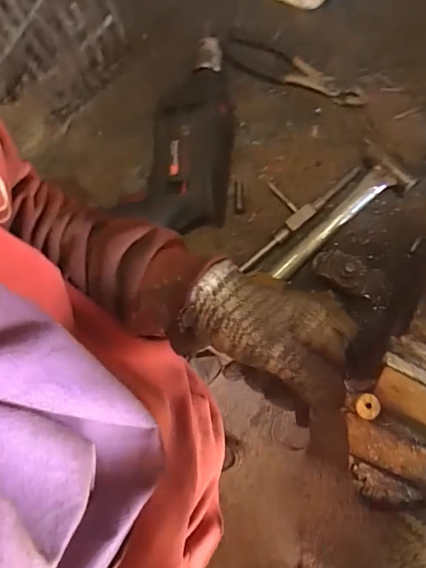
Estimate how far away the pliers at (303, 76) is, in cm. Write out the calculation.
Edge pixels: (225, 49), (364, 105)
Actual size across the view ≈ 20.0 cm
Size in the image = √((364 − 225)² + (105 − 49)²) = 150 px
Focal length ≈ 430 px
Distance from the camera = focal length × actual size ÷ size in the image = 430 × 20.0 ÷ 150 = 57.3 cm
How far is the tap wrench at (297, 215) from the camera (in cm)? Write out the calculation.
Edge pixels: (242, 267), (360, 165)
Actual size across the view ≈ 19.1 cm
Size in the image = √((360 − 242)² + (267 − 165)²) = 156 px
Distance from the camera = focal length × actual size ÷ size in the image = 430 × 19.1 ÷ 156 = 52.6 cm
